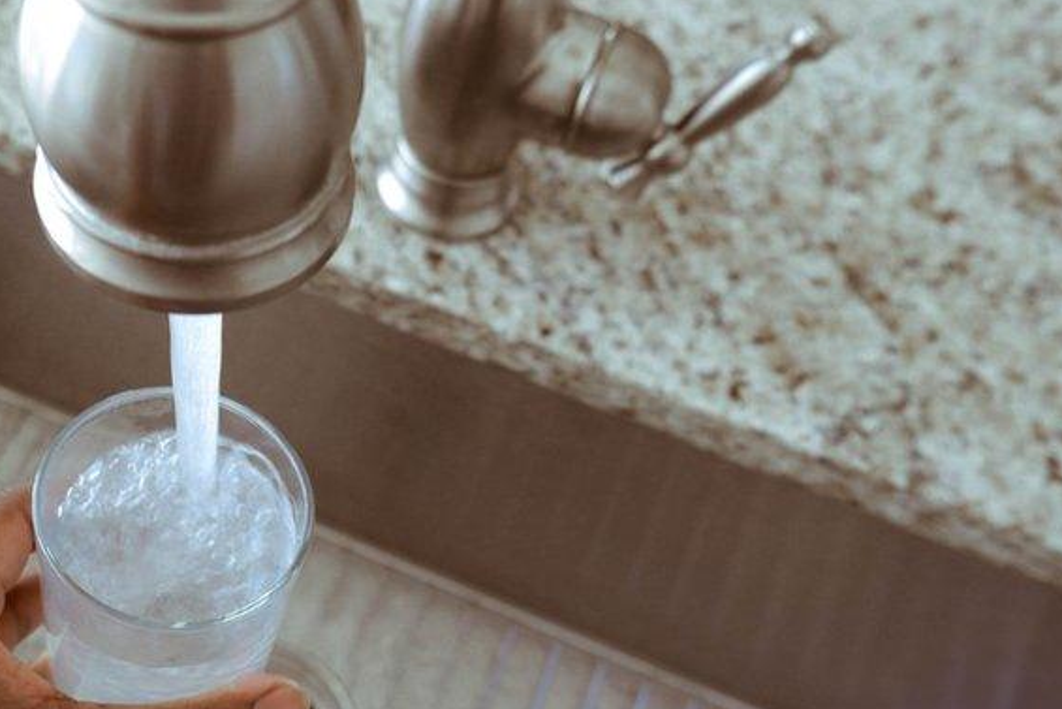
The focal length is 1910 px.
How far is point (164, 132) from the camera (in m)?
0.335
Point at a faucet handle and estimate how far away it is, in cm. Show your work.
Location: (722, 108)
Endpoints: (613, 189), (827, 27)
Size in pixels = sqrt((827 - 613)^2 + (189 - 27)^2) = 268 px
True size ≈ 7.6 cm
Depth = focal length * true size / size in pixels = 1910 * 7.6 / 268 = 54.2 cm
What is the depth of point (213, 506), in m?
0.543
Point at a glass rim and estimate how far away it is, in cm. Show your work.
Location: (222, 405)
Endpoints: (34, 480), (309, 529)
Size in pixels = sqrt((309 - 34)^2 + (529 - 480)^2) = 279 px
True size ≈ 8.2 cm
Depth = focal length * true size / size in pixels = 1910 * 8.2 / 279 = 56.1 cm
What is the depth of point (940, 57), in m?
0.671
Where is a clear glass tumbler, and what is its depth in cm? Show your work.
Location: (126, 636)
Endpoints: (141, 700), (168, 388)
Size in pixels = sqrt((168 - 141)^2 + (700 - 388)^2) = 313 px
True size ≈ 9.2 cm
Depth = focal length * true size / size in pixels = 1910 * 9.2 / 313 = 56.1 cm
